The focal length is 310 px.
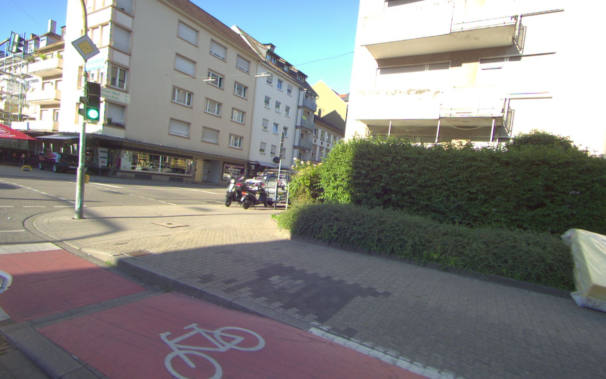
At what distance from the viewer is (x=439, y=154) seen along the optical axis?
8198mm

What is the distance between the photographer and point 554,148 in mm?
8388

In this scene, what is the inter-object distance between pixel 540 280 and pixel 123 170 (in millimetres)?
26813

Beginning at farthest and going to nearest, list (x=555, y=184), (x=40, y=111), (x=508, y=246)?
(x=40, y=111)
(x=555, y=184)
(x=508, y=246)

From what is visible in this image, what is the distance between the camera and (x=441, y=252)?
586 centimetres

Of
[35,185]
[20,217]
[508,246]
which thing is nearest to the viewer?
[508,246]

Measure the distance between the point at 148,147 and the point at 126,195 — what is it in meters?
14.6

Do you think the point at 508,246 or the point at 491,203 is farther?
the point at 491,203

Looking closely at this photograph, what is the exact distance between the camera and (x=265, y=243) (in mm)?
6709

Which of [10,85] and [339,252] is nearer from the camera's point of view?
[339,252]

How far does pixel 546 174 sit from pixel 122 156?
26.4 m

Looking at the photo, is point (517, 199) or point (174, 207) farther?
point (174, 207)

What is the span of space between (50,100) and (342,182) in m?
32.7

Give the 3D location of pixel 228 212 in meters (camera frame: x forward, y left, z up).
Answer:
(11.27, 2.73, -0.51)

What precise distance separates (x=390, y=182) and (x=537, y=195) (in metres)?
3.23

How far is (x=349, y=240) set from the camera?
21.9 ft

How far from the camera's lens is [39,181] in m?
15.4

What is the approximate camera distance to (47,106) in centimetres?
3167

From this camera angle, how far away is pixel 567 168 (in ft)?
22.6

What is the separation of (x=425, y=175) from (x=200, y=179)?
1123 inches

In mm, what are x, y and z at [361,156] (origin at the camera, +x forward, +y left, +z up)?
(9201, -1696, 1188)

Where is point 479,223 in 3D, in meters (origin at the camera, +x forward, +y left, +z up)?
(7.66, -4.30, -0.60)

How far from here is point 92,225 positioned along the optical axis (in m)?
7.07
